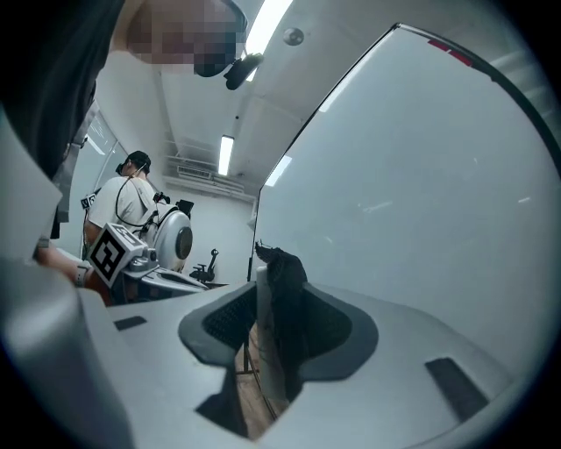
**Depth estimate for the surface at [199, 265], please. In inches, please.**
122.1 inches.

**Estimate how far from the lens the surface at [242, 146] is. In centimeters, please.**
255.6 centimeters.

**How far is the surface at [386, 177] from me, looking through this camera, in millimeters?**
178 millimeters.

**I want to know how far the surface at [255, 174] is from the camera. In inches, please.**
138.4 inches.

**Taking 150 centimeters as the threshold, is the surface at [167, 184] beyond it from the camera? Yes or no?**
Yes.

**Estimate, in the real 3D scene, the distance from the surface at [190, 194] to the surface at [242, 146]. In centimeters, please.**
221.6 centimeters.

